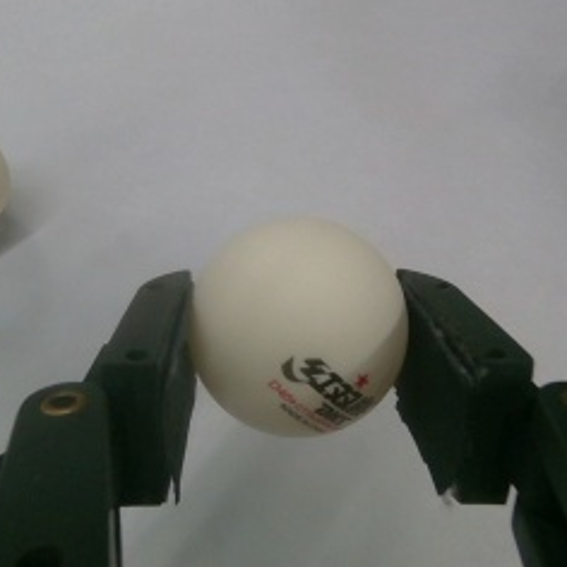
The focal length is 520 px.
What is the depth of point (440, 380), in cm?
7.7
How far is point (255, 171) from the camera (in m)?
0.228
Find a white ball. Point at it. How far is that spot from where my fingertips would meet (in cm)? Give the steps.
Where the fingertips would meet: at (287, 316), depth ≈ 11.4 cm
White ball: at (296, 311), depth ≈ 6.8 cm
Ahead = object depth - fingertip depth = 6.8 - 11.4 = -4.6 cm
Right of the fingertips ≈ -0.3 cm
Down from the fingertips ≈ -0.4 cm
Total distance = sqrt(ahead^2 + right^2 + down^2) = sqrt((-4.6)^2 + (-0.3)^2 + (-0.4)^2) = 4.6 cm
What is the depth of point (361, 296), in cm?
7.1
